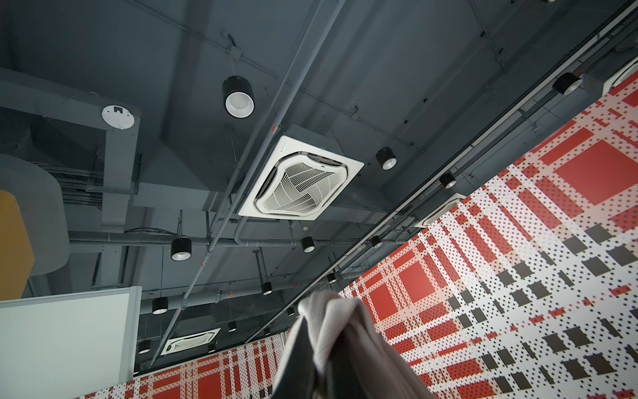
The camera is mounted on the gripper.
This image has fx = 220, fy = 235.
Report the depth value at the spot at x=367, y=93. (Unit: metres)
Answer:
About 2.77 m.
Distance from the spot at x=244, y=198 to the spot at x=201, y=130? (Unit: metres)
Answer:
About 0.85 m.
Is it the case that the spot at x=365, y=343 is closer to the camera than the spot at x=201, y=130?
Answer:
Yes.
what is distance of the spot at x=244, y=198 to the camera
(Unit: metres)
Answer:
About 2.10 m.
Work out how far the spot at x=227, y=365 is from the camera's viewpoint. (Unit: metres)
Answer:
About 0.77 m.
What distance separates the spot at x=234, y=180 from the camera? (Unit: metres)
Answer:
About 2.08 m.
